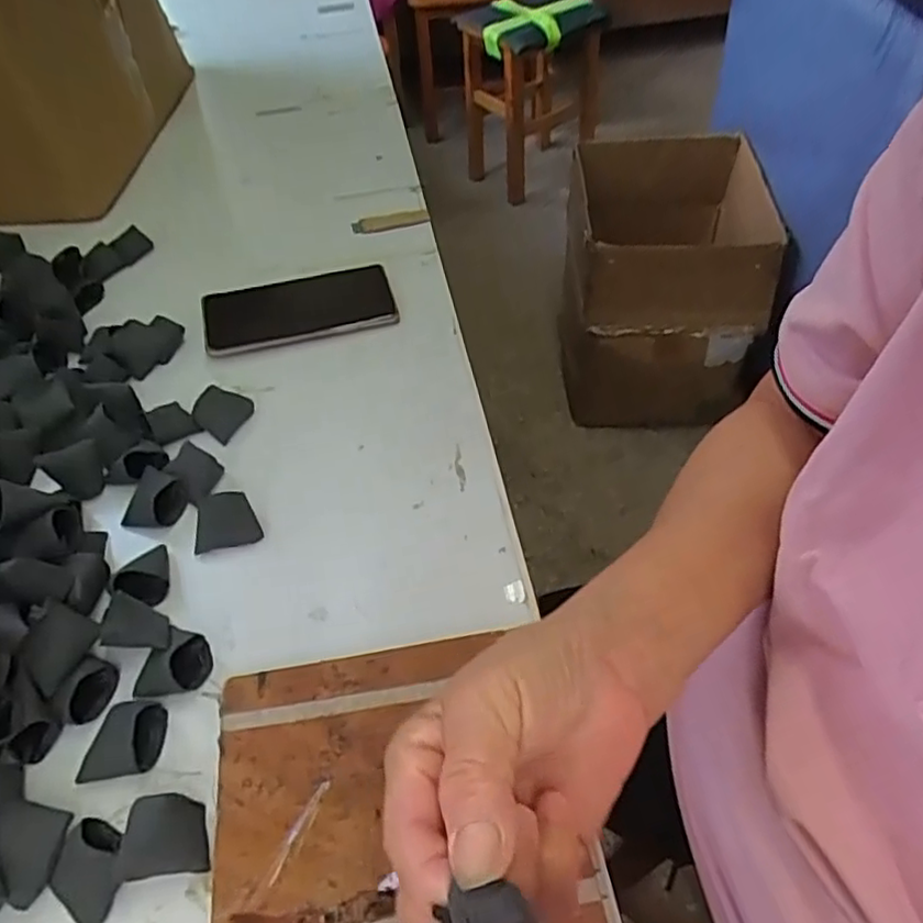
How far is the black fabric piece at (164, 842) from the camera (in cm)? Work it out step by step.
Edges: (119, 850), (209, 849)
Physical span across the view ≈ 4.4 cm
Span in the image = √((209 − 119)² + (850 − 849)²) = 90 px
Focal length ≈ 710 px
Depth = focal length × physical span / span in the image = 710 × 4.4 / 90 = 34.7 cm
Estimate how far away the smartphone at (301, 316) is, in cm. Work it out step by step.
Edges: (203, 328), (392, 293)
Physical span across the view ≈ 16.4 cm
Span in the image = √((392 − 203)² + (328 − 293)²) = 192 px
Depth = focal length × physical span / span in the image = 710 × 16.4 / 192 = 60.6 cm
